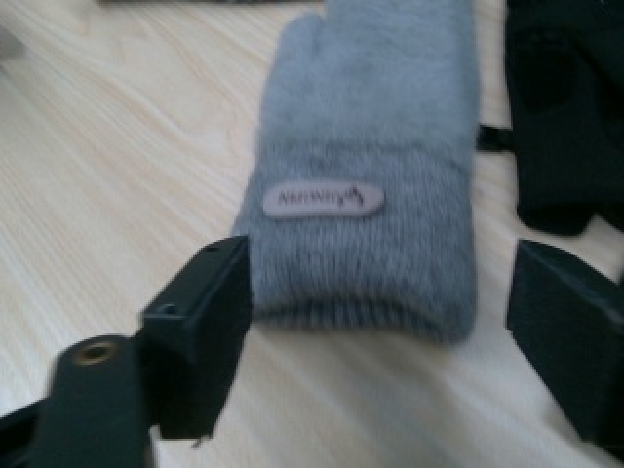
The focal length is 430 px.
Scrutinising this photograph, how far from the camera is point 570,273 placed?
0.077m

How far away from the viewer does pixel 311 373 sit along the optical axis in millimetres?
140

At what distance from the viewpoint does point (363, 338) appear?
0.475 feet

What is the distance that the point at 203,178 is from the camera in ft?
0.616

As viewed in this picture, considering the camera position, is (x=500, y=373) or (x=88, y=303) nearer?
(x=500, y=373)

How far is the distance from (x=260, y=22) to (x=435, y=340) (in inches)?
8.01

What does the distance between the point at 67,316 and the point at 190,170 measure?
75 mm

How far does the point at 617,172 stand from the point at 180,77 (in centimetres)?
20.5

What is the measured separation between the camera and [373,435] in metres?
0.129

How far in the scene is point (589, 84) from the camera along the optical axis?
17.4cm

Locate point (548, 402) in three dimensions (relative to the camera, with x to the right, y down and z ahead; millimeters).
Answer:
(75, 53, 128)

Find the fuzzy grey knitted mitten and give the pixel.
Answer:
(365, 184)

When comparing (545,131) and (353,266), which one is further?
(545,131)

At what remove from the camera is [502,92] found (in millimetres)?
202

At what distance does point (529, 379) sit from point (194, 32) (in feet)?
0.789

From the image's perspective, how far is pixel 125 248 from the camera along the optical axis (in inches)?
6.76

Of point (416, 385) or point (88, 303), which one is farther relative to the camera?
point (88, 303)

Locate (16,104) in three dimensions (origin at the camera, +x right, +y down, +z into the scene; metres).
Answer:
(-0.150, -0.066, 0.225)
